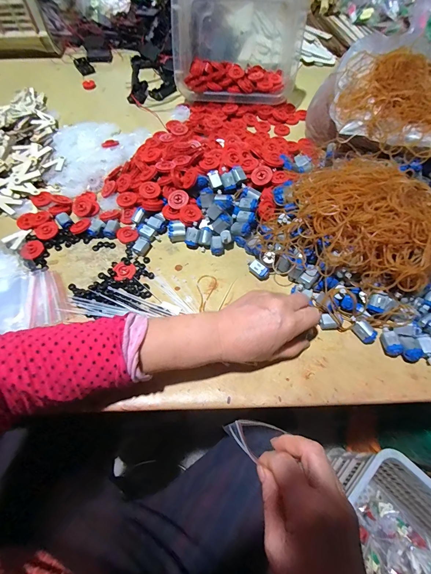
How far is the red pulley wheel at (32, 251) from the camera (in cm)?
43.2
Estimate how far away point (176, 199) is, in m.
0.448
